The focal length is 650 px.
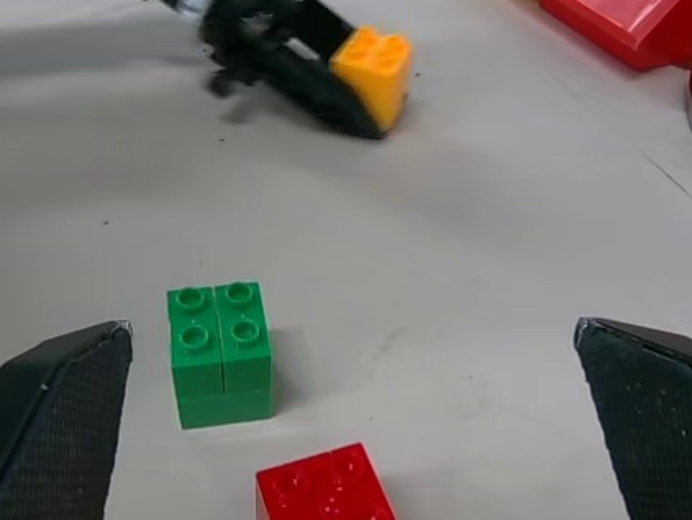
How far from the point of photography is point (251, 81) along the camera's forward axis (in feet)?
1.111

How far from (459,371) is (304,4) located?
0.704 feet

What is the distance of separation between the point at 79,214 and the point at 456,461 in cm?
18.8

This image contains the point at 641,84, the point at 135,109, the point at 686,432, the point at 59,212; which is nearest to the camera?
the point at 686,432

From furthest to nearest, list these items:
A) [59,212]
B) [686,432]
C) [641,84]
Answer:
[641,84]
[59,212]
[686,432]

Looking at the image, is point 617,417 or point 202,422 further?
point 202,422

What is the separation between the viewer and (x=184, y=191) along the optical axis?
29.9 centimetres

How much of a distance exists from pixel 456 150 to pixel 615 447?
270mm

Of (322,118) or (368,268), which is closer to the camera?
(368,268)

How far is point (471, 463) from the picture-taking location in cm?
22.3

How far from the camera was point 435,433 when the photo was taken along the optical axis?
22.9 cm

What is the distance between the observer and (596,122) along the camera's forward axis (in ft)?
1.265

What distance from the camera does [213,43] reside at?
324mm

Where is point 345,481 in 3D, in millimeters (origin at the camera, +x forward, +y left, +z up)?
(177, 0, -60)

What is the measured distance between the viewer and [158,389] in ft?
0.745

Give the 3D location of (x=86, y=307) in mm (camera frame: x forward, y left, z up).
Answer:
(246, 101, -18)

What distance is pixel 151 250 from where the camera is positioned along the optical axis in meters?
0.271

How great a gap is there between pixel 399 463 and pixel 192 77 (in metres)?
0.247

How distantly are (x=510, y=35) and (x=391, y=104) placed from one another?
0.151 meters

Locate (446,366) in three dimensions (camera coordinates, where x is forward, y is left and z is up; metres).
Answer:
(0.251, -0.038, -0.040)

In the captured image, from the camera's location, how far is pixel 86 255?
0.265 m

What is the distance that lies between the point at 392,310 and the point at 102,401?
0.621 ft

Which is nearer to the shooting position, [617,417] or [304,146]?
[617,417]
